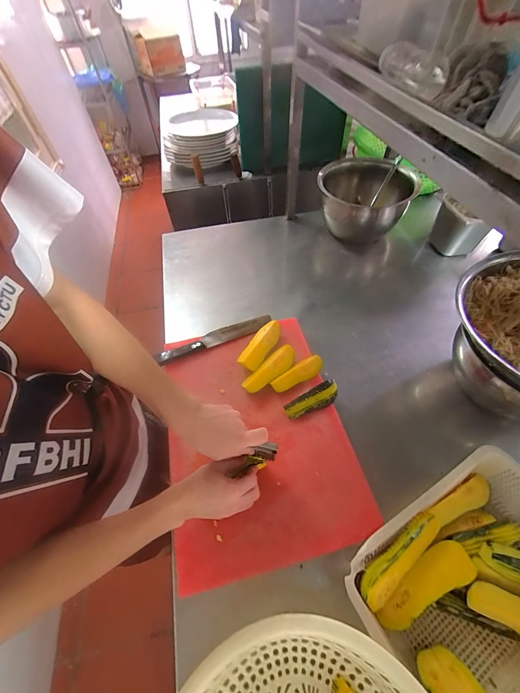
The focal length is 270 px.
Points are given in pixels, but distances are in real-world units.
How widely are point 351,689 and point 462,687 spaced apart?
0.140 m

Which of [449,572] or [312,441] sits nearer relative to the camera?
[449,572]

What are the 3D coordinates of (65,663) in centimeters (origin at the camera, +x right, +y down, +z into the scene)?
(-71.9, 117.3, 101.3)

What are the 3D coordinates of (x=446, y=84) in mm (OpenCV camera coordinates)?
(327, -458, 479)

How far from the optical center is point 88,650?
1.033 m

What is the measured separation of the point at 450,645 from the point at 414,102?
2.548ft

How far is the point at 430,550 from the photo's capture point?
41.9cm

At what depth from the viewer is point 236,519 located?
47.4 centimetres

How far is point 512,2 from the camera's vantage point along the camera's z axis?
605 mm

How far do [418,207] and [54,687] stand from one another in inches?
92.15

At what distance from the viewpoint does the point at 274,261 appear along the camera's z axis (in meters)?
0.969

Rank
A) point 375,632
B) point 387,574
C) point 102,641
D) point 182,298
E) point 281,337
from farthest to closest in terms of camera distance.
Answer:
point 102,641
point 182,298
point 281,337
point 387,574
point 375,632

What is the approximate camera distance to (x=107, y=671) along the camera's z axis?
99.9 centimetres

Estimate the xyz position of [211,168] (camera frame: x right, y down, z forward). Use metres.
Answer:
(-0.240, -0.880, 1.354)

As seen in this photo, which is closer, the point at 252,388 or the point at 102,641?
the point at 252,388

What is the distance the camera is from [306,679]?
1.264 ft

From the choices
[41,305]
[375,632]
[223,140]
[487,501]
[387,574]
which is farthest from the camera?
[223,140]

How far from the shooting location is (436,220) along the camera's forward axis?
105.4cm

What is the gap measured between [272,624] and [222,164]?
1628mm

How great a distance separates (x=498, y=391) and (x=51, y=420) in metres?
0.750

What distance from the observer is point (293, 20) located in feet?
2.388

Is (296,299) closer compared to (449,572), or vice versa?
(449,572)

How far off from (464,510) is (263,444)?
37.4cm
